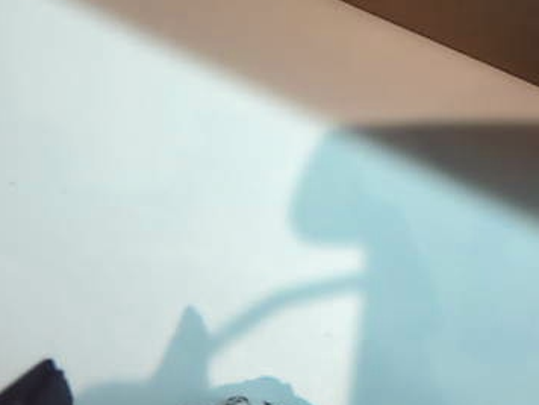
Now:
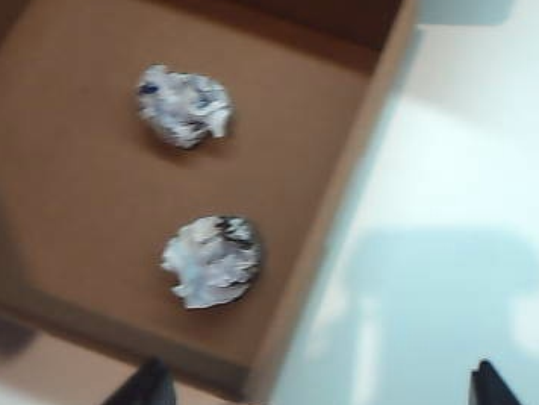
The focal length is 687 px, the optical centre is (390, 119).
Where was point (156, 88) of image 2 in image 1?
out of view
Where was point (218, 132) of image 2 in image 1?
out of view
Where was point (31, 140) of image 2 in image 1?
out of view
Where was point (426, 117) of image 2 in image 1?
out of view
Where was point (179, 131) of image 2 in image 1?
out of view
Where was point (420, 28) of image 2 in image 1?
out of view
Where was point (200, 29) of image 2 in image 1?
out of view
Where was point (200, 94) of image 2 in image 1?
out of view
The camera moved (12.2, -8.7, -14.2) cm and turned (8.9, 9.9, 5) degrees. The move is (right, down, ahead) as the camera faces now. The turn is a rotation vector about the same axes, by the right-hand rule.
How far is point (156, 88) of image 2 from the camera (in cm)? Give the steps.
Same point in image 1: out of view, so can't triangulate
Estimated depth ≈ 31.7 cm
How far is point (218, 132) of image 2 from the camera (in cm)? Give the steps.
Same point in image 1: out of view, so can't triangulate
Estimated depth ≈ 32.5 cm
